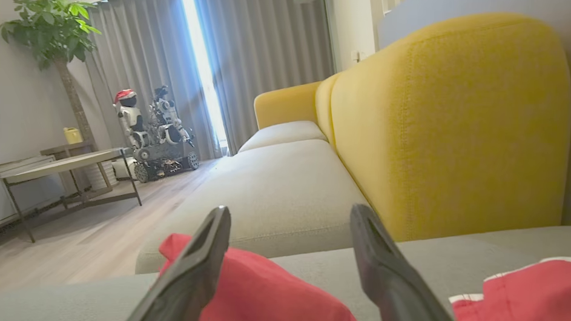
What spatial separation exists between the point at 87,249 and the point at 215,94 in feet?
8.418

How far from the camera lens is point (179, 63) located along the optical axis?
373.0cm

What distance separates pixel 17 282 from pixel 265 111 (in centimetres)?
226.6

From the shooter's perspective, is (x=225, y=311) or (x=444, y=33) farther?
(x=444, y=33)

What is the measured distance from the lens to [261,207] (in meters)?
0.696

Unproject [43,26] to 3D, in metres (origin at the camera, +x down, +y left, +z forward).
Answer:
(-1.268, 2.292, 2.883)

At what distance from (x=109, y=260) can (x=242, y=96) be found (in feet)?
8.900

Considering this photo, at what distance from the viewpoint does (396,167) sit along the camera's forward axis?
545 mm

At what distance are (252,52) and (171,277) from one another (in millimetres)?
3848

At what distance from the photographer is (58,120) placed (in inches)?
124.03

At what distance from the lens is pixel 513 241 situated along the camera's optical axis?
379 millimetres

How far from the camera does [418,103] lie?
49.9 centimetres

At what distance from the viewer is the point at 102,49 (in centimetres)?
375.4

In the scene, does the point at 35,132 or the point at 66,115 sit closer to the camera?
the point at 35,132

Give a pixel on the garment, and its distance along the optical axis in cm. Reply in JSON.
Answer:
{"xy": [273, 318], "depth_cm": 16.2}

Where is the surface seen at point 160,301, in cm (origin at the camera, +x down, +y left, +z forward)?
(3.3, 2.9, 6.7)

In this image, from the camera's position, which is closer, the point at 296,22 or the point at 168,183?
the point at 168,183

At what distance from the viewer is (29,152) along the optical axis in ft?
8.898
